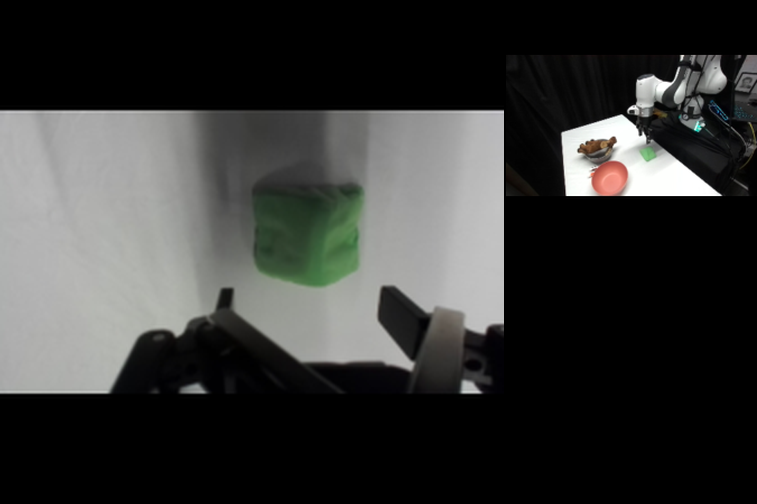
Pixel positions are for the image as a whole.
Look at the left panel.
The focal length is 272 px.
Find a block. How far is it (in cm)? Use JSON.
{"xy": [306, 233], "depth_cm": 21.3}
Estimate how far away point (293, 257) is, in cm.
22.4
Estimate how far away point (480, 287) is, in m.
0.280
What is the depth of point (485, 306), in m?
0.287
